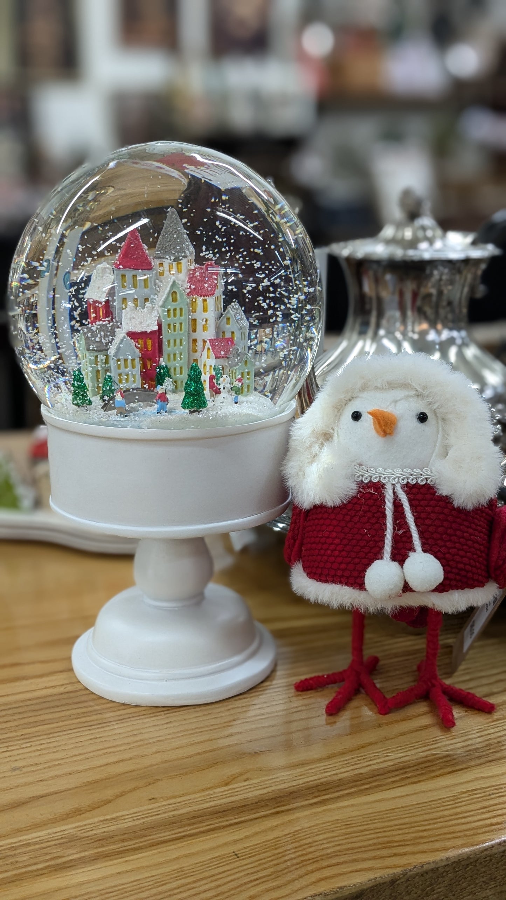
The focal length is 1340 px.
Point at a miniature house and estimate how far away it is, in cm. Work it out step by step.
Position in the image: (175, 332)
Edge pixels: (172, 278), (177, 390)
Span in the image = sqrt((177 - 172)^2 + (390 - 278)^2) = 112 px
Actual span: about 4.5 cm
Depth = focal length * actual span / span in the image = 1340 * 4.5 / 112 = 53.8 cm
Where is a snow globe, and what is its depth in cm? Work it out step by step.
Position in the image: (167, 394)
Edge pixels: (163, 142), (177, 700)
Span in the image = sqrt((177 - 163)^2 + (700 - 142)^2) = 558 px
Actual span: about 22.9 cm
Depth = focal length * actual span / span in the image = 1340 * 22.9 / 558 = 55.0 cm
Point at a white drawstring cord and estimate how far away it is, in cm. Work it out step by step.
Position in the image: (391, 519)
Edge pixels: (390, 481), (391, 557)
Span in the image = sqrt((391 - 390)^2 + (557 - 481)^2) = 76 px
Actual span: about 3.0 cm
Depth = focal length * actual span / span in the image = 1340 * 3.0 / 76 = 52.9 cm
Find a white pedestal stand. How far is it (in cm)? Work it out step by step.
Position in the image: (169, 552)
Edge pixels: (164, 431), (177, 704)
Span in the image = sqrt((177 - 164)^2 + (704 - 431)^2) = 273 px
Actual span: about 11.4 cm
Depth = focal length * actual span / span in the image = 1340 * 11.4 / 273 = 56.0 cm
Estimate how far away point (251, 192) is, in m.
0.562
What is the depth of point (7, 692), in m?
0.576
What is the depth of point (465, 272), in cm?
64.8
